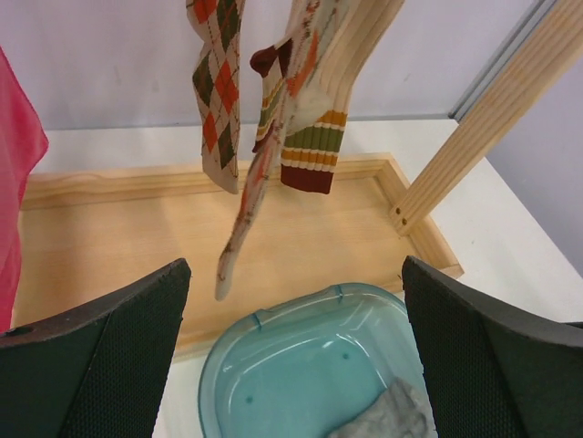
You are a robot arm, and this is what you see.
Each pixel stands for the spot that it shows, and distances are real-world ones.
What's the straight distance from the spot at (403, 30) over to the spot at (545, 339)?
Answer: Estimated: 675 mm.
Is the spot at (23, 353) further away from the camera than the spot at (419, 55)? Reply YES or NO.
Answer: NO.
At what distance from the camera does the spot at (294, 169) appear?
Answer: Roughly 480 mm from the viewpoint.
Determine the distance from the spot at (169, 340) to the spot at (294, 169).
Answer: Straight line: 375 mm.
farther from camera: the spot at (545, 339) or the spot at (169, 340)?
Answer: The spot at (169, 340) is the more distant one.
The spot at (496, 221) and the spot at (419, 55): distance?
Answer: Around 350 mm, point to point.
